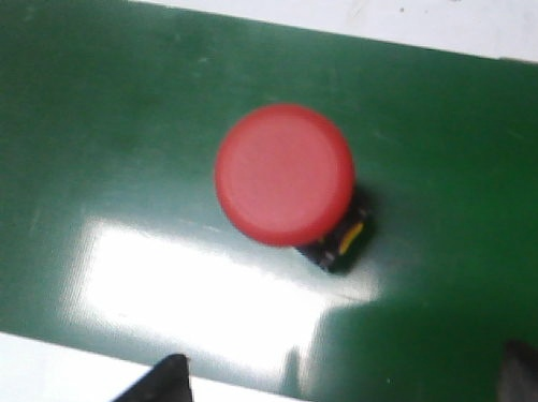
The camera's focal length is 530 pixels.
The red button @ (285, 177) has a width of 3.6 cm.
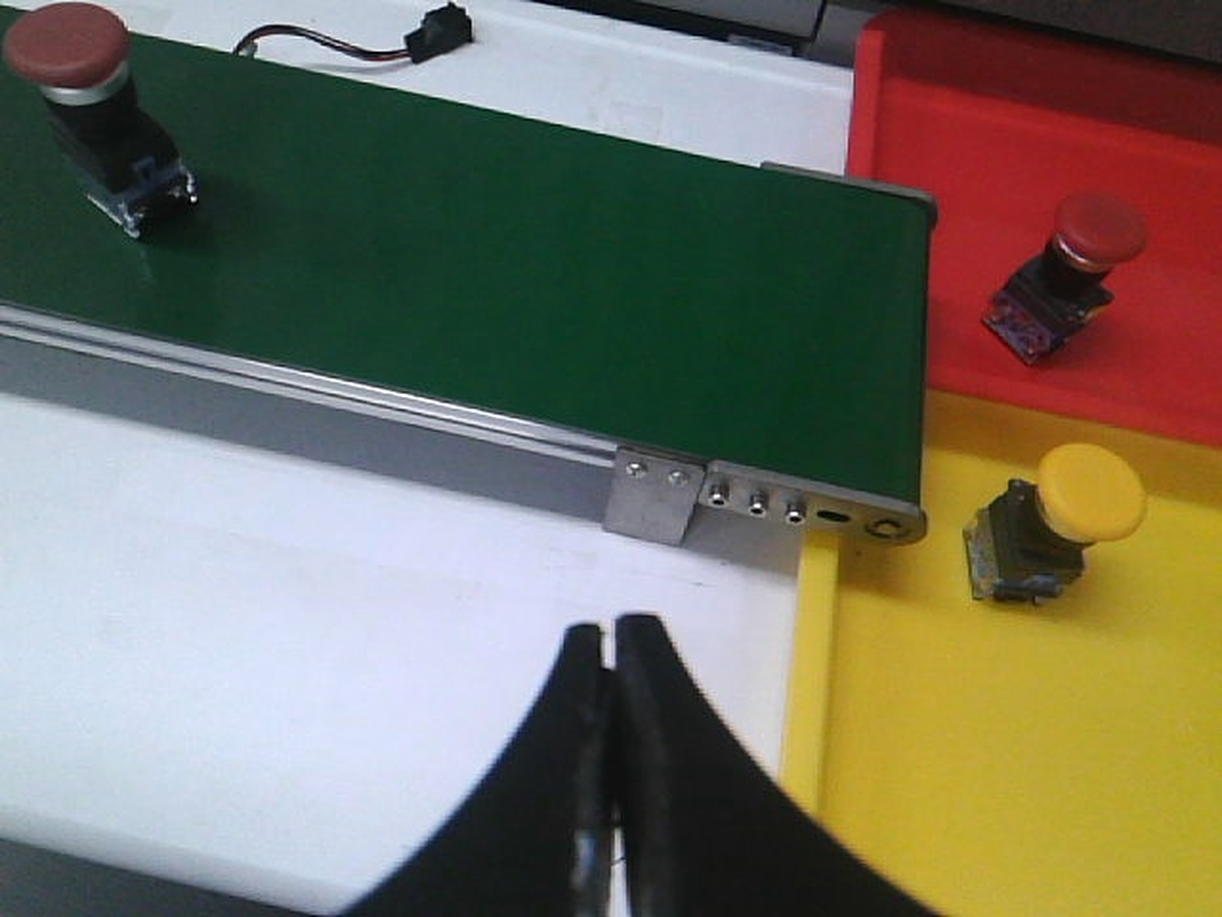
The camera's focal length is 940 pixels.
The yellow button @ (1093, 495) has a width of 3.7 cm.
